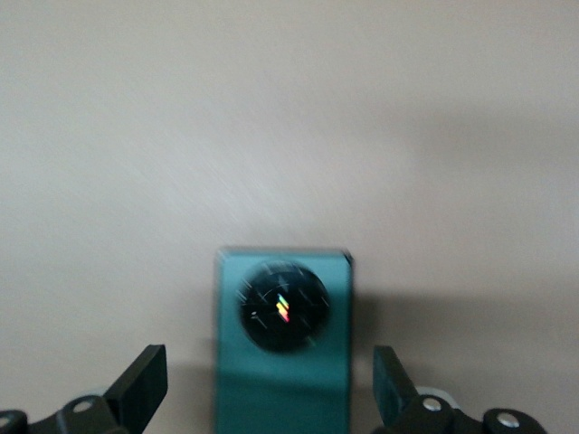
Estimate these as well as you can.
**Is the separation between the green phone at 282,380 and the camera under 300 millimetres?**
Yes.

**What's the z-distance of point 47,193 from the camera? Tell me briefly.**
Point 47,193 sits about 197 millimetres away.

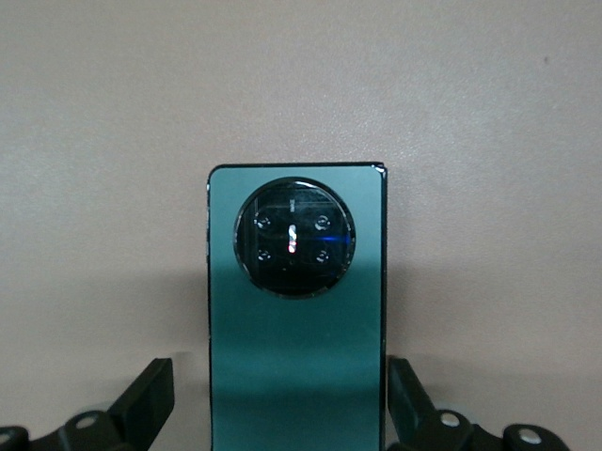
**Is the separation between point 164,91 and the camera under 90 millimetres?**
No.

**What's the z-distance of point 216,39 from the camera? Tell me briefly.**
Point 216,39 sits about 152 millimetres away.

